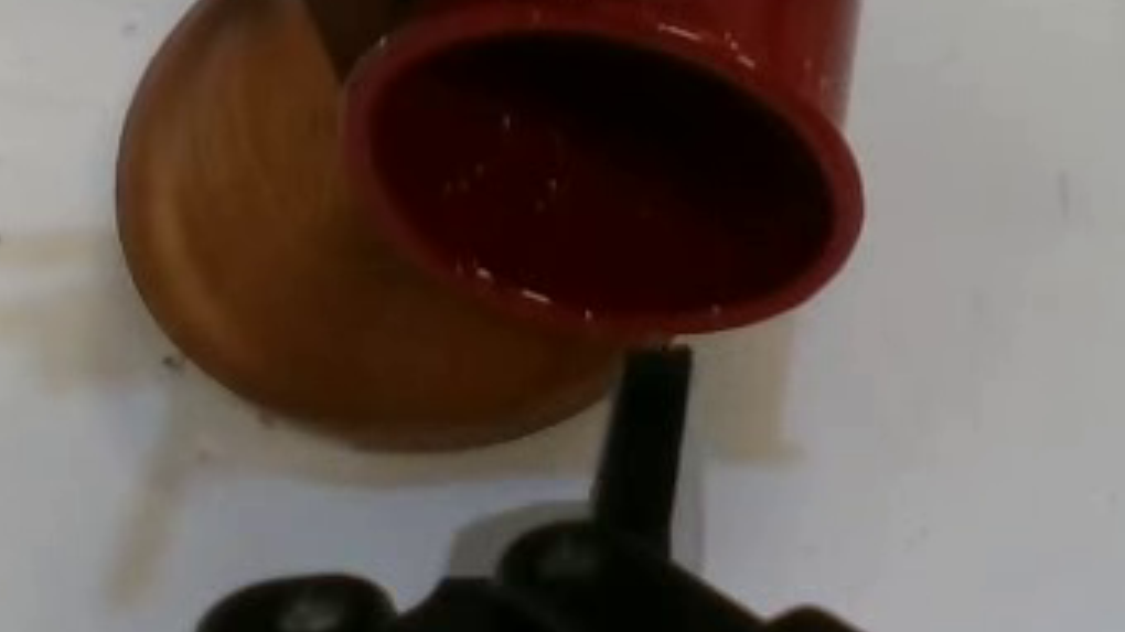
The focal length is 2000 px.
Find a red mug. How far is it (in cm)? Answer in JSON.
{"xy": [593, 124], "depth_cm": 43.2}
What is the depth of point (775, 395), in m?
0.441
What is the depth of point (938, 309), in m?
0.451
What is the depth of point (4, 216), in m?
0.483
